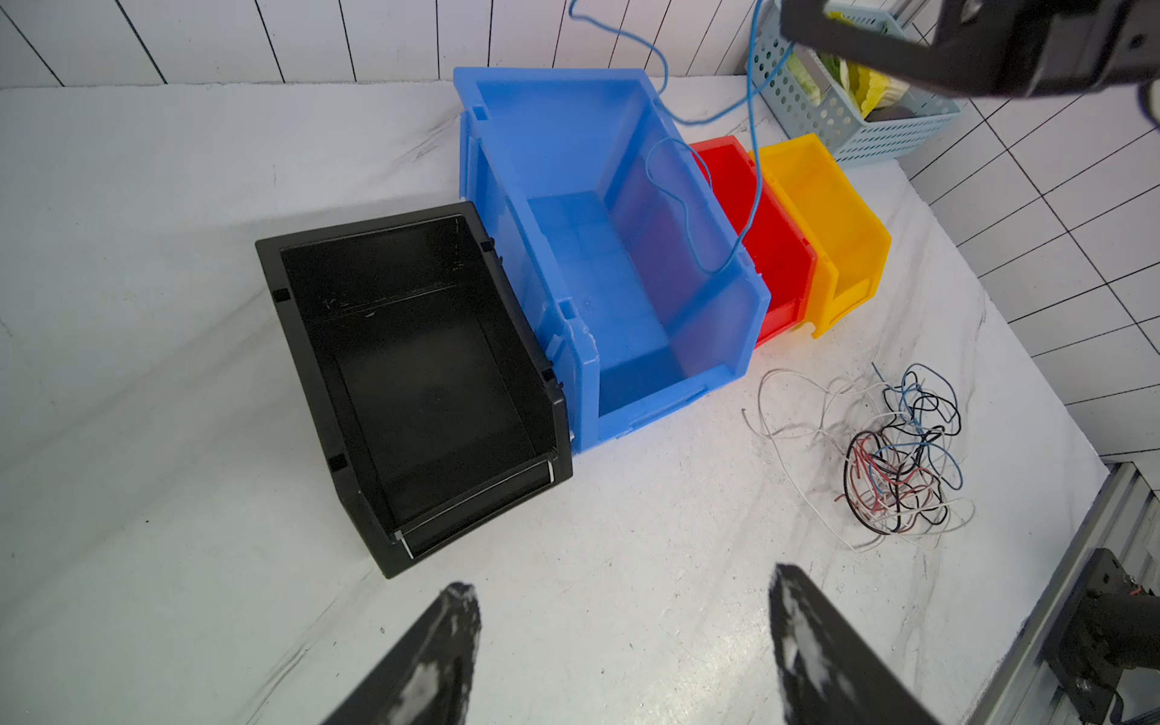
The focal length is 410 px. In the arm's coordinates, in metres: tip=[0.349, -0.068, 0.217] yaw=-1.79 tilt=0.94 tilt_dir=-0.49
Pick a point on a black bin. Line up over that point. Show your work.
Black bin: at (414, 401)
Going straight down, the gripper lands at: (495, 574)
Error right in the picture ≈ -0.067 m
Error up in the picture ≈ 0.102 m
Picture right, in the arm's axes = (cos(yaw), sin(yaw)) = (cos(-1.79), sin(-1.79)) = (-0.217, -0.976)
Picture up, in the arm's axes = (-sin(yaw), cos(yaw)) = (0.976, -0.217)
Move = error right * picture right + error up * picture up = -0.067 * (-0.217, -0.976) + 0.102 * (0.976, -0.217) = (0.114, 0.043) m
Target = tip + move = (0.349, -0.068) + (0.114, 0.043) = (0.463, -0.025) m
Length of the move = sqrt(0.114^2 + 0.043^2) = 0.122 m
Already lined up (within 0.02 m)? 0.122 >= 0.02, so no
